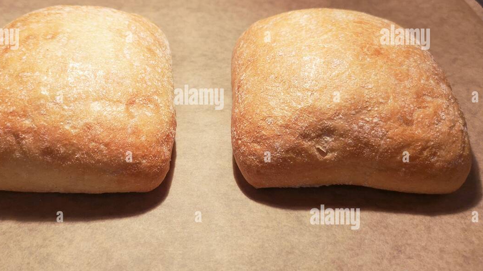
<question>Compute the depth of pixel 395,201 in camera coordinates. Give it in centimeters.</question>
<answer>27.3 cm.</answer>
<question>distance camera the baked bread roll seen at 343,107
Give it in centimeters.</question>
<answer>26.2 cm.</answer>
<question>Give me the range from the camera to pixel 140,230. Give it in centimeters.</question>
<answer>26.5 cm.</answer>
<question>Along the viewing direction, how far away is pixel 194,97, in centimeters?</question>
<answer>31.8 cm.</answer>
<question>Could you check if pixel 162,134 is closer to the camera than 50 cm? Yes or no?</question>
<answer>Yes.</answer>
